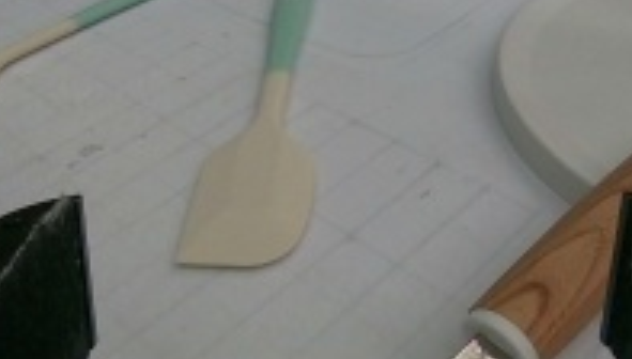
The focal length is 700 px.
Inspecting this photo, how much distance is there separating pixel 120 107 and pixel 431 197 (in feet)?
0.443

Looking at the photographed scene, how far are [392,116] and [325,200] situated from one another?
0.053 meters

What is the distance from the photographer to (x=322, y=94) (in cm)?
28.6

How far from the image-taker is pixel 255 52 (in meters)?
0.315

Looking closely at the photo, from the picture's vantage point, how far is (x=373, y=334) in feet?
0.640

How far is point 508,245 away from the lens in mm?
218

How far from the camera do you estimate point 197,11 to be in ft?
1.141

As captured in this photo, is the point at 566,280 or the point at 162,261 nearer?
the point at 566,280

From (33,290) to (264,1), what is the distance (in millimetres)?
291

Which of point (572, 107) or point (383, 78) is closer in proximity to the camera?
point (572, 107)

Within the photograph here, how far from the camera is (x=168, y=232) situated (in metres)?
0.230

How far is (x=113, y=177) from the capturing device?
0.828 feet

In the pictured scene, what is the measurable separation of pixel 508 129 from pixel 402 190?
0.050m

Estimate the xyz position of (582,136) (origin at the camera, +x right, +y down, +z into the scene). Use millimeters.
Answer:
(89, -14, 239)

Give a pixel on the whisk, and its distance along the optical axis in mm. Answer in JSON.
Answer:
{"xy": [495, 341], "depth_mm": 162}

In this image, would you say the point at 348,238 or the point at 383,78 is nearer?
the point at 348,238

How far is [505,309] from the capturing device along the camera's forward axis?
0.536 ft

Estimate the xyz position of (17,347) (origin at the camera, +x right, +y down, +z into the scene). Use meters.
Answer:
(-0.033, 0.018, 0.074)
